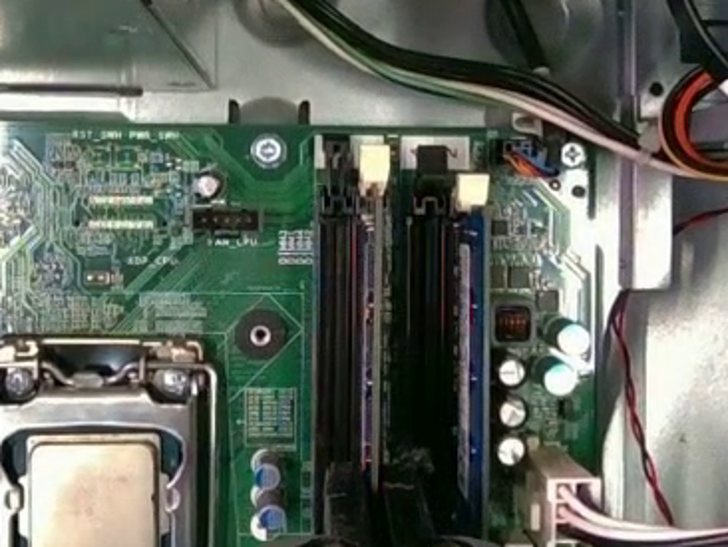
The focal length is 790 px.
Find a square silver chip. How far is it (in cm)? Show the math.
Pixel: (90, 514)
Edges: (24, 506), (160, 506)
Apparent size = 160 - 24 = 136 px
Physical size ≈ 3.1 cm
Depth = focal length · physical size / apparent size = 790 · 3.1 / 136 = 18.0 cm
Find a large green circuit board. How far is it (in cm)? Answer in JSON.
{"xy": [54, 229], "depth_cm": 18.5}
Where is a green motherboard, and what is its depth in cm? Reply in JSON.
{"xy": [0, 355], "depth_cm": 18.0}
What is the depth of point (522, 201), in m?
0.19
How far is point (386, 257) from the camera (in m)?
0.17
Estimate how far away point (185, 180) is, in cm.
18.6
